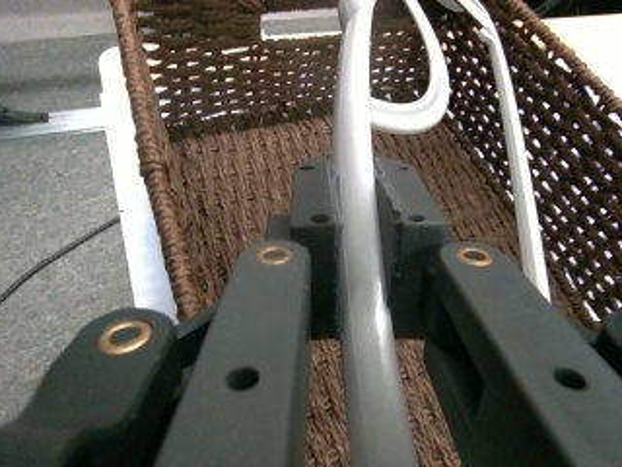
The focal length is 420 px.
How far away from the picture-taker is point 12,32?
4.665ft

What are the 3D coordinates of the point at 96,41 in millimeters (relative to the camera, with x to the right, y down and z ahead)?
(-749, -670, 1496)

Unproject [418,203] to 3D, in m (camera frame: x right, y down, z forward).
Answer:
(0.024, -0.007, 0.095)

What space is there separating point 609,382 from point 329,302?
5.1 cm

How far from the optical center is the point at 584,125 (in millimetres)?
263

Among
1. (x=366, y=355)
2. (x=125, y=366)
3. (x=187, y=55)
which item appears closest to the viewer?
(x=125, y=366)

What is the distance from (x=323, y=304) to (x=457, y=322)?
0.029 m

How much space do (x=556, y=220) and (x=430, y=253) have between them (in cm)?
25.9

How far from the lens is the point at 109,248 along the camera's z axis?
104.6 centimetres

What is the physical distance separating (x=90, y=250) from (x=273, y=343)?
1.111m

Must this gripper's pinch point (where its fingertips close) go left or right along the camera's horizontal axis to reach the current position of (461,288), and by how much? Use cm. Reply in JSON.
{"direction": "right", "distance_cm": 1.7}

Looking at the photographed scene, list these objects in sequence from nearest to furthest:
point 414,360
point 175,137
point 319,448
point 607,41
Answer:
point 319,448, point 414,360, point 175,137, point 607,41

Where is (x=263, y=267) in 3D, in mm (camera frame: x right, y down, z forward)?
(-9, 6, 78)

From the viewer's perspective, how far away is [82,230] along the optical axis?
1068 millimetres

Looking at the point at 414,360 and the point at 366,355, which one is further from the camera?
the point at 414,360

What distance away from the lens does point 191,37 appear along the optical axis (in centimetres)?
28.8

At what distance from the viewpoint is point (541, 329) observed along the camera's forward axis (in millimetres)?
61

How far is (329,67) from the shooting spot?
0.348 m

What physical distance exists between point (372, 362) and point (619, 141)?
0.252 meters

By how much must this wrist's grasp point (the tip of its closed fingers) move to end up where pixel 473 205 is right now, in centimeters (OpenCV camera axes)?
(12.2, -1.8, 22.6)

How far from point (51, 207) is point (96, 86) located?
487mm

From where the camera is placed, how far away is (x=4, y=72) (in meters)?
1.341

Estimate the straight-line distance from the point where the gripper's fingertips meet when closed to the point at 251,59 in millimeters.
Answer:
251

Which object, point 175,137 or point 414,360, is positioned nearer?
point 414,360

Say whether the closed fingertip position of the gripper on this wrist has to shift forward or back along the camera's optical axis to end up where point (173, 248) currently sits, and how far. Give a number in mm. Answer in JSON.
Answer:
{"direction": "forward", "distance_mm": 66}

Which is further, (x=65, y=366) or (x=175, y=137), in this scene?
(x=175, y=137)

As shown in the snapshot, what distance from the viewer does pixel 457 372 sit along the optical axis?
0.077 meters
